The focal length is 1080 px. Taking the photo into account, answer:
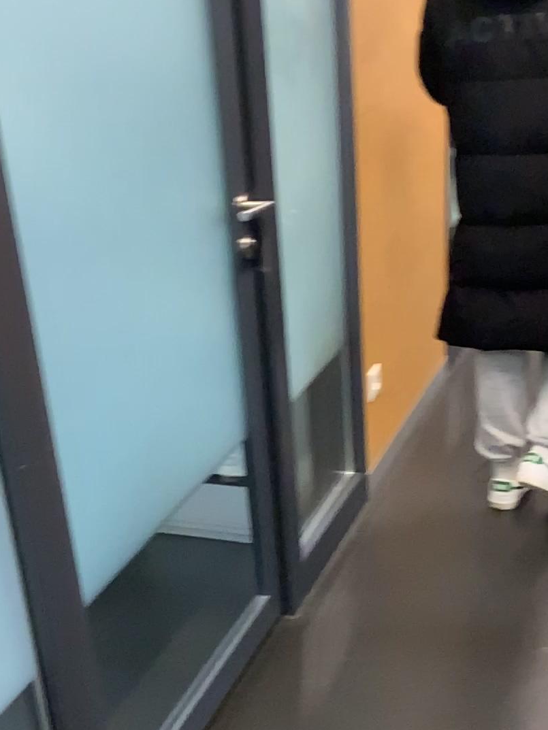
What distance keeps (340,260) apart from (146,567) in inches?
37.6

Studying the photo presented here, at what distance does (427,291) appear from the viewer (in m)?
3.45

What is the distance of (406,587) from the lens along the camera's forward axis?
2.72 metres

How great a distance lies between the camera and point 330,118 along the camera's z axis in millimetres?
2691

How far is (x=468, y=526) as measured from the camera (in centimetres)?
299

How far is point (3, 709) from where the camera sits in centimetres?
218

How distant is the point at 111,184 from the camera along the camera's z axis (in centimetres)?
178

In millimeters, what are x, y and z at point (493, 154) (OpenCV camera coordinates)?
(535, -512, 2713)

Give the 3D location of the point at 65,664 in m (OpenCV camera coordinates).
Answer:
(-0.32, 0.45, 1.61)

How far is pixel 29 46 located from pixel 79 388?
508mm

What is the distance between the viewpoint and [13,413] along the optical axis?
148 centimetres

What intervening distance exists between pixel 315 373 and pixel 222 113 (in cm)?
87

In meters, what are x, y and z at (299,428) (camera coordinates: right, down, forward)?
(0.07, 0.17, 2.85)

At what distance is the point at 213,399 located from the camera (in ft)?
7.26

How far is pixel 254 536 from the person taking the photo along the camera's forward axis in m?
2.56

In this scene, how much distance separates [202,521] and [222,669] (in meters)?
0.72
